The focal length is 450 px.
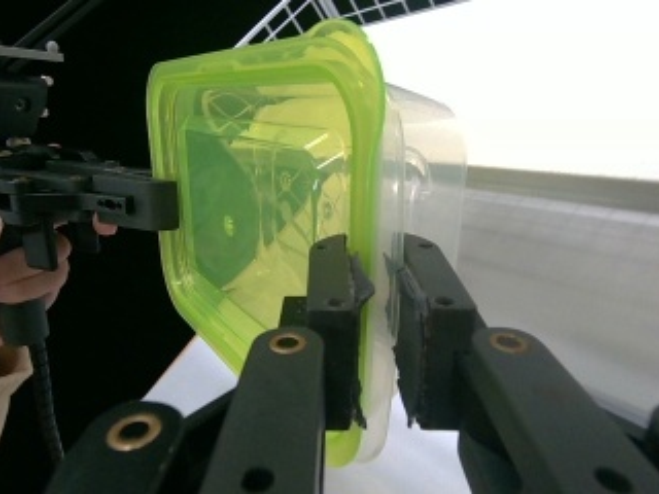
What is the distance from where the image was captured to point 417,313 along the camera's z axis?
8.1cm

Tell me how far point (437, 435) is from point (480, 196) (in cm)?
23.7

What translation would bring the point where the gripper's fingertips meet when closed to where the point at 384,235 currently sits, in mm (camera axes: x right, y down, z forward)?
(3, -9, -9)

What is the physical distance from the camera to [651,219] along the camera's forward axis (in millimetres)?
334

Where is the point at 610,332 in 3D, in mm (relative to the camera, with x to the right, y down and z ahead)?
(191, 58, 300)

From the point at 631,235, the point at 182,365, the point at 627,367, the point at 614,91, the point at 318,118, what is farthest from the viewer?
the point at 182,365

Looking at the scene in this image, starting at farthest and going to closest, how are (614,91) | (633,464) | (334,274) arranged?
(614,91)
(334,274)
(633,464)

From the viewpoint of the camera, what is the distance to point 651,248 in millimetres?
321

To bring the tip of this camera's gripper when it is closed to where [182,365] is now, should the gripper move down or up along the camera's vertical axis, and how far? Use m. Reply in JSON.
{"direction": "down", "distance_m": 0.140}

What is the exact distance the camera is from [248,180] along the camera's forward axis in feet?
0.645

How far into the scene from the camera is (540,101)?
0.452m

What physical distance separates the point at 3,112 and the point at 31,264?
8.0 cm

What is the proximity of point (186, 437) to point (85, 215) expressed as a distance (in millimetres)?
213

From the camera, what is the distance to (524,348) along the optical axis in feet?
0.226

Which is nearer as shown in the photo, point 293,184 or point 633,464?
point 633,464

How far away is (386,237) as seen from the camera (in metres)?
0.103

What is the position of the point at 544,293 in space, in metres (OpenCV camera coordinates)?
(0.167, 0.036, 0.345)

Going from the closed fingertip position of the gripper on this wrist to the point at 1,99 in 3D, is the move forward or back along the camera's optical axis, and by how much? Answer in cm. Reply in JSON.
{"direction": "forward", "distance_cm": 11.5}

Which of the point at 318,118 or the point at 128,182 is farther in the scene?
the point at 128,182

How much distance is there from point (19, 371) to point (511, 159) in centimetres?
45.1

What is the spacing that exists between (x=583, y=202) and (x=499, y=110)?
0.154 metres

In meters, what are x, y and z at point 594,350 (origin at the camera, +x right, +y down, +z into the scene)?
(0.179, 0.070, 0.299)

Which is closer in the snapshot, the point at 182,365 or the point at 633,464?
the point at 633,464

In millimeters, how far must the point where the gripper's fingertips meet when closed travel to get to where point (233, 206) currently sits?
114

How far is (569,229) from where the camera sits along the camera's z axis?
1.207 feet

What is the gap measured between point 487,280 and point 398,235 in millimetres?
302

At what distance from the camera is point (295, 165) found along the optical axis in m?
0.178
